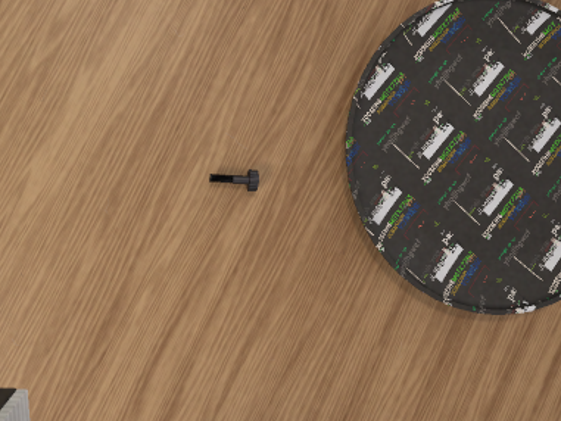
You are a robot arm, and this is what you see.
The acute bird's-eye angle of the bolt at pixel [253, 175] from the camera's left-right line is 3 degrees.
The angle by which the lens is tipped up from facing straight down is 14 degrees.
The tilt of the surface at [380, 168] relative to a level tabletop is 10 degrees.
